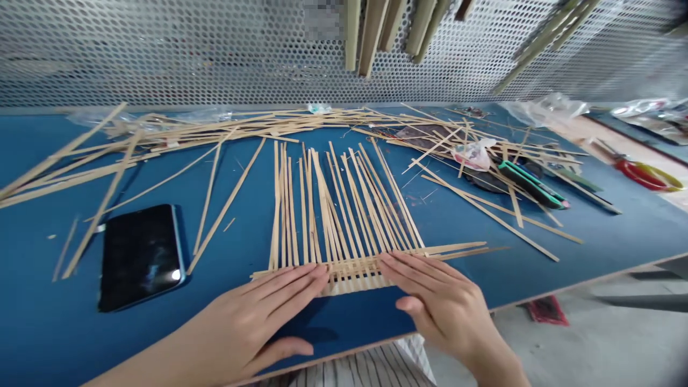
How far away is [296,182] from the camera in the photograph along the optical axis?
0.982 feet

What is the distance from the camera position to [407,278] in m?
0.192

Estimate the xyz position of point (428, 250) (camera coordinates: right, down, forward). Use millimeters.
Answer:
(116, 108, 239)

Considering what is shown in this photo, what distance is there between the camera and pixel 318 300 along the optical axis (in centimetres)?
19.8

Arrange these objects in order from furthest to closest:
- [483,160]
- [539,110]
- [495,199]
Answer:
1. [539,110]
2. [483,160]
3. [495,199]

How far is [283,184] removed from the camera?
28.9 centimetres

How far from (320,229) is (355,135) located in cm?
29.4

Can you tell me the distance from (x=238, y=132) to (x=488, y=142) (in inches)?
21.18

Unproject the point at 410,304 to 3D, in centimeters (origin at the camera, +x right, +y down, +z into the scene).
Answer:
(5.6, 12.9, 14.7)

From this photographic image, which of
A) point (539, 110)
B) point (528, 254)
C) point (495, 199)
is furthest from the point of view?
point (539, 110)

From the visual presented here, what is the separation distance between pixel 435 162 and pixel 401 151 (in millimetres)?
77

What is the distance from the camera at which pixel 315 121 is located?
409 mm

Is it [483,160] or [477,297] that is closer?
[477,297]

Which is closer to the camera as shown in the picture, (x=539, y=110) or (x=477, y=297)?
(x=477, y=297)

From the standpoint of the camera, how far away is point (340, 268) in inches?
8.48

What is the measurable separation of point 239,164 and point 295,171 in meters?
0.105

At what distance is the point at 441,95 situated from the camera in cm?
52.4

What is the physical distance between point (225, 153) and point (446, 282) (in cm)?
43.8

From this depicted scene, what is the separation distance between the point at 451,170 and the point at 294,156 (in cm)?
32.3

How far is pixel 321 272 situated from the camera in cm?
20.4

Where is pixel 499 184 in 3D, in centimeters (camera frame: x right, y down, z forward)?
(30.1, -2.3, 33.2)

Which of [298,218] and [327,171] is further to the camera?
[327,171]

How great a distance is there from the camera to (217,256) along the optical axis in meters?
0.217
